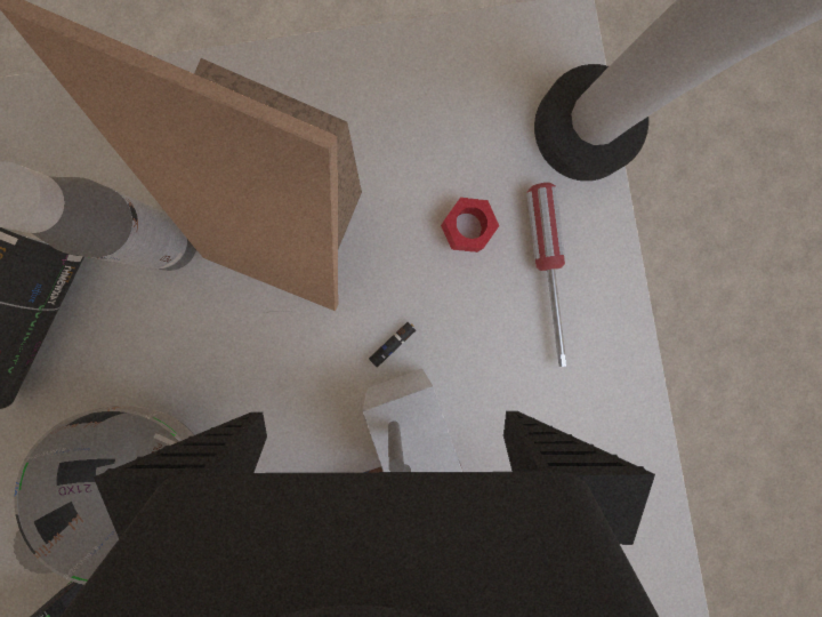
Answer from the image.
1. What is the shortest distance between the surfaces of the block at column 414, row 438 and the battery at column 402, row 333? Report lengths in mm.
14mm
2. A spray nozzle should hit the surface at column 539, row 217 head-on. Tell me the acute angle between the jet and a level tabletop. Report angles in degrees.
40 degrees
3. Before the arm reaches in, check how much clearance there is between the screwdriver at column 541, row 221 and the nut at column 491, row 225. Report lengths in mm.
28mm
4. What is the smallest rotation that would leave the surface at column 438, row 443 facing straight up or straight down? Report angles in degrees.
0 degrees
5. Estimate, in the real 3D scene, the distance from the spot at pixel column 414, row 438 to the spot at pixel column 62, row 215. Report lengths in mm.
226mm
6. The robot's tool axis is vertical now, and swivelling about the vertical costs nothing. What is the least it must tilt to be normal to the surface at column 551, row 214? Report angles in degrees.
7 degrees
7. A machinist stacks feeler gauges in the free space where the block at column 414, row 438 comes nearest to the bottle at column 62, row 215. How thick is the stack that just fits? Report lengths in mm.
175mm
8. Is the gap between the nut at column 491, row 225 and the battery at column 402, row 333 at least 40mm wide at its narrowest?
yep
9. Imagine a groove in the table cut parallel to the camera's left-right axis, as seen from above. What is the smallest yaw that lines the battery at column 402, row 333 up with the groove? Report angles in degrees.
43 degrees
